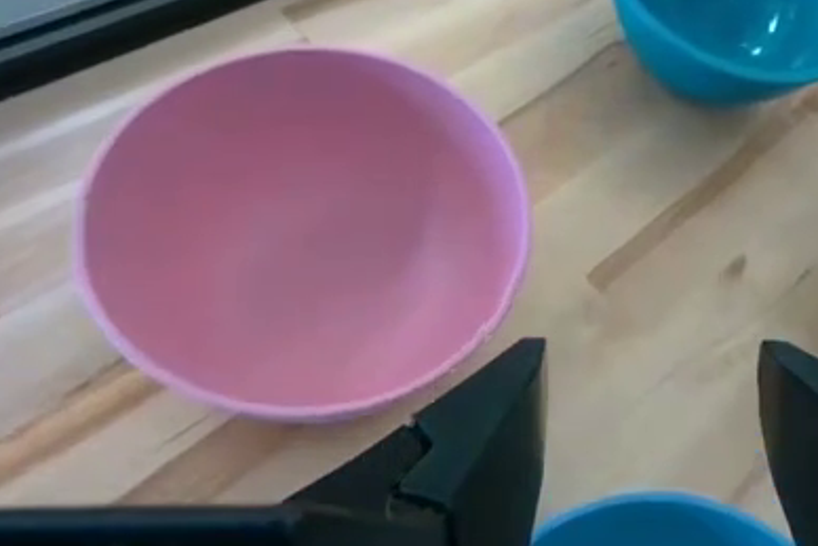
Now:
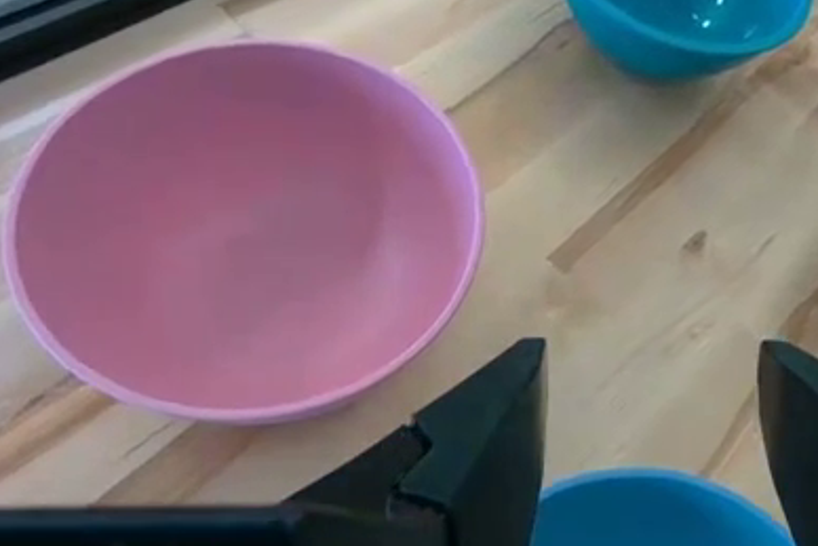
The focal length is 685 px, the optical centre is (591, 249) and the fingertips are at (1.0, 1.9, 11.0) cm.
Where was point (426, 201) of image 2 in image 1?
[474, 207]
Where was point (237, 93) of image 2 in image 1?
[296, 97]
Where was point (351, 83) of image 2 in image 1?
[407, 91]
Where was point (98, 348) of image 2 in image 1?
[153, 337]
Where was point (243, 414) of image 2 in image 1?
[286, 411]
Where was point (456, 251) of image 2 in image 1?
[501, 262]
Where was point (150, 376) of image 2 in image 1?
[201, 367]
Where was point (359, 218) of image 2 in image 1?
[405, 222]
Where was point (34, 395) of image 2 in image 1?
[81, 380]
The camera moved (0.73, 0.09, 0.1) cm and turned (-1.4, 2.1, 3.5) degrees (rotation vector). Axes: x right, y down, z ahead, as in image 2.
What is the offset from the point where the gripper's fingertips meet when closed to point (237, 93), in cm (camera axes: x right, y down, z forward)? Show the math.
In image 1: (296, 97)
Lens distortion: small, but the shift is too small to rely on once the turn is undone
Depth ≈ 27.1 cm
Right of the camera ≈ -14.2 cm
Down from the camera ≈ -6.2 cm
Offset = (right, down, depth) − fingertips = (-14.2, -6.2, 27.1) − (1.0, 1.9, 11.0) = (-15.2, -8.1, 16.1) cm
Between the fingers? no
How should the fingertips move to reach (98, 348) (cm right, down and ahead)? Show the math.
In image 1: (153, 337)
Lens distortion: small, but the shift is too small to rely on once the turn is undone
Depth ≈ 21.9 cm
Right of the camera ≈ -16.0 cm
Down from the camera ≈ 3.2 cm
Offset = (right, down, depth) − fingertips = (-16.0, 3.2, 21.9) − (1.0, 1.9, 11.0) = (-17.0, 1.3, 10.9) cm
Between the fingers? no
